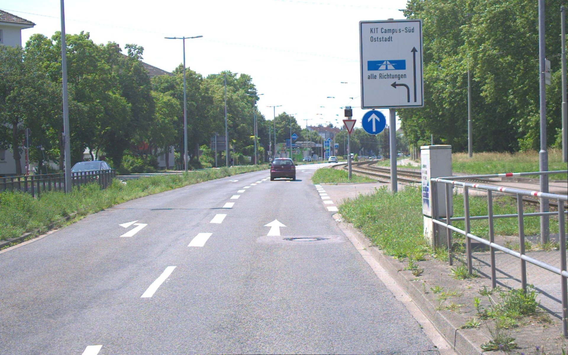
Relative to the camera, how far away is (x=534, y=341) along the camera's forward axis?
24.4ft

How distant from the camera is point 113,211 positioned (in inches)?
1057

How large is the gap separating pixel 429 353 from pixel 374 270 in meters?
5.36

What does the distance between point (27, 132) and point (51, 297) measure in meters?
70.4

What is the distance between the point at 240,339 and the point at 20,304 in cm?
301

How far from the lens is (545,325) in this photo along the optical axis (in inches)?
312

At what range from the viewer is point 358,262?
14278 mm

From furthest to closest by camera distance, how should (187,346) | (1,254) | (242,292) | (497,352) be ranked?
1. (1,254)
2. (242,292)
3. (187,346)
4. (497,352)

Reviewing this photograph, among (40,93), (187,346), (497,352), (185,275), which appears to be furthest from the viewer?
(40,93)

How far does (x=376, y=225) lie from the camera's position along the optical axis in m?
17.9

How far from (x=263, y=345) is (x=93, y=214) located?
1769 centimetres

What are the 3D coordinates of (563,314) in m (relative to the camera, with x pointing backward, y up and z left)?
(-8.41, -1.15, -2.33)

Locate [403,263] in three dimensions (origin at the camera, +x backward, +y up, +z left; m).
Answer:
(-12.95, -1.14, -1.55)

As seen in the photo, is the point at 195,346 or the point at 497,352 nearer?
the point at 497,352

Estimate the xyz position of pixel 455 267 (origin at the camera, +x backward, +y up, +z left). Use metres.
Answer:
(-12.16, -1.12, -2.08)

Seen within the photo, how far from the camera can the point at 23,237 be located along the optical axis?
58.0ft

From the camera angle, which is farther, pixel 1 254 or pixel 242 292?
pixel 1 254

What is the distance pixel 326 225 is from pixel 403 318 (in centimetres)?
1227

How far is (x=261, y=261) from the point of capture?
14.5 meters

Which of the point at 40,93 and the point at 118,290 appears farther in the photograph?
the point at 40,93

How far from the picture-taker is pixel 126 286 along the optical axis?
1189 centimetres

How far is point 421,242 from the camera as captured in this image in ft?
46.8

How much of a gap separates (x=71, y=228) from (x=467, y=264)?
11.8m
